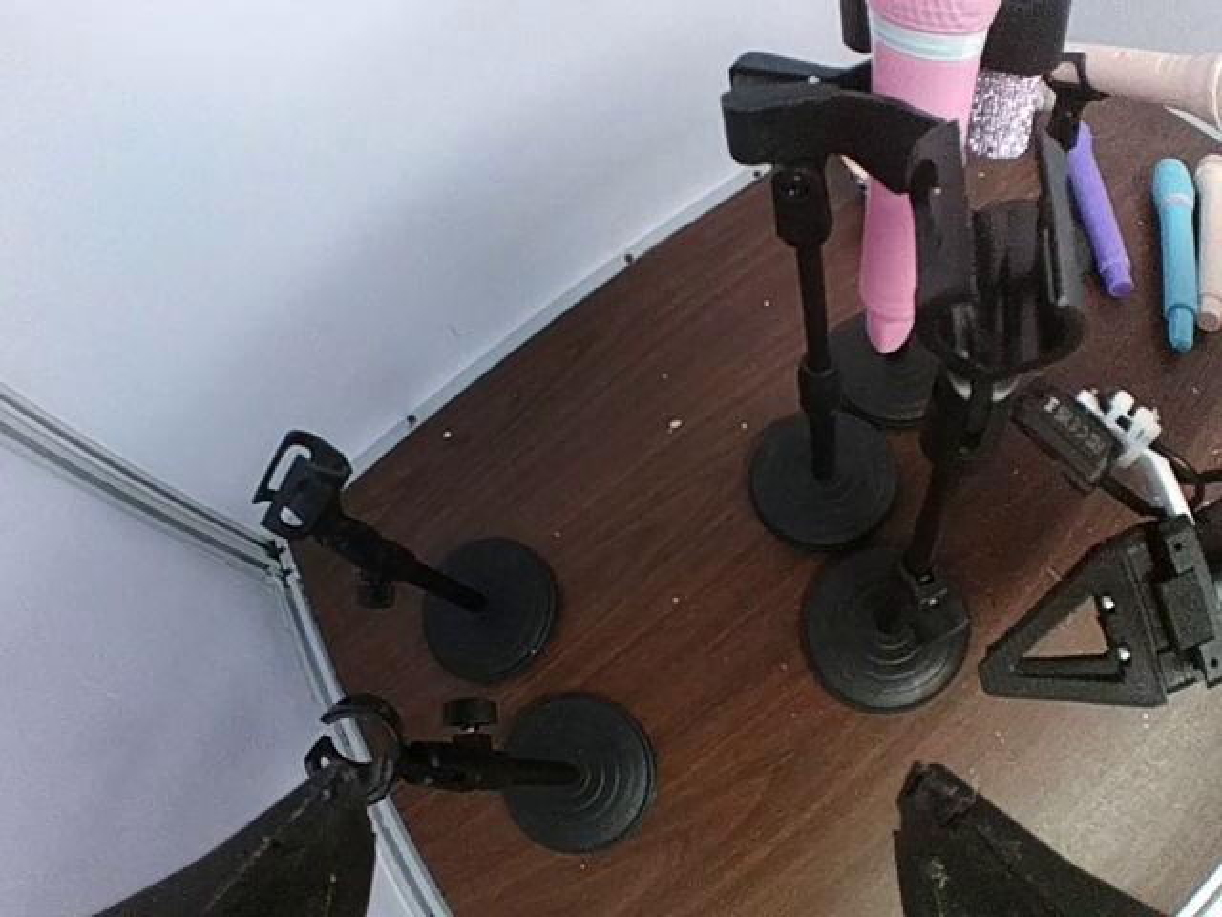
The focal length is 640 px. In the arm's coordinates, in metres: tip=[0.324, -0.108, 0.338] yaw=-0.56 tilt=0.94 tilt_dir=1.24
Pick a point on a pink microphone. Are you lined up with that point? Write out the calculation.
Pink microphone: pixel (927, 39)
Going straight down, the gripper lands at: (787, 787)
Error right in the image: about 0.089 m
Error up in the image: about 0.175 m
Image right, in the arm's axes = (cos(yaw), sin(yaw)) = (cos(-0.56), sin(-0.56)) = (0.847, -0.531)
Image up, in the arm's axes = (-sin(yaw), cos(yaw)) = (0.531, 0.847)
Move = error right * image right + error up * image up = 0.089 * (0.847, -0.531) + 0.175 * (0.531, 0.847) = (0.168, 0.101) m
Target = tip + move = (0.324, -0.108) + (0.168, 0.101) = (0.492, -0.007) m
Distance to move = sqrt(0.168^2 + 0.101^2) = 0.196 m
Lined up (within 0.02 m)? 0.196 >= 0.02, so no
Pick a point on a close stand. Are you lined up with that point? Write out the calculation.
Close stand: pixel (493, 593)
Going straight down, the gripper lands at: (787, 787)
Error right in the image: about -0.206 m
Error up in the image: about 0.144 m
Image right, in the arm's axes = (cos(yaw), sin(yaw)) = (cos(-0.56), sin(-0.56)) = (0.847, -0.531)
Image up, in the arm's axes = (-sin(yaw), cos(yaw)) = (0.531, 0.847)
Move = error right * image right + error up * image up = -0.206 * (0.847, -0.531) + 0.144 * (0.531, 0.847) = (-0.098, 0.231) m
Target = tip + move = (0.324, -0.108) + (-0.098, 0.231) = (0.226, 0.123) m
Distance to move = sqrt((-0.098)^2 + 0.231^2) = 0.251 m
Lined up (within 0.02 m)? 0.251 >= 0.02, so no
